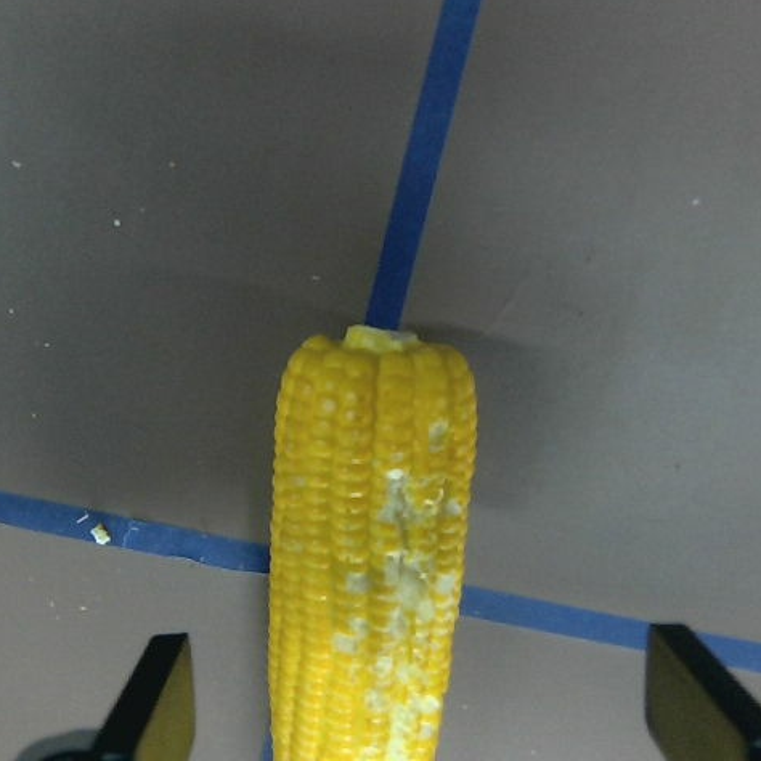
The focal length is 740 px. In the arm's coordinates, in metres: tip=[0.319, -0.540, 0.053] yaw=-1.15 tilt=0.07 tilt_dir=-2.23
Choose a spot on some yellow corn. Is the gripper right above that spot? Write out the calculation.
Yellow corn: pixel (378, 537)
Where the gripper would land: (405, 601)
Offset right in the image ≈ -0.006 m
Offset up in the image ≈ 0.017 m
Image right, in the arm's axes = (cos(yaw), sin(yaw)) = (cos(-1.15), sin(-1.15)) = (0.408, -0.913)
Image up, in the arm's axes = (-sin(yaw), cos(yaw)) = (0.913, 0.408)
Move = offset right × image right + offset up × image up = -0.006 × (0.408, -0.913) + 0.017 × (0.913, 0.408) = (0.013, 0.012) m
Goal = tip + move = (0.319, -0.540) + (0.013, 0.012) = (0.332, -0.528) m
Length of the move = √(0.013² + 0.012²) = 0.018 m
Lined up (within 0.02 m)? 0.018 < 0.02, so yes
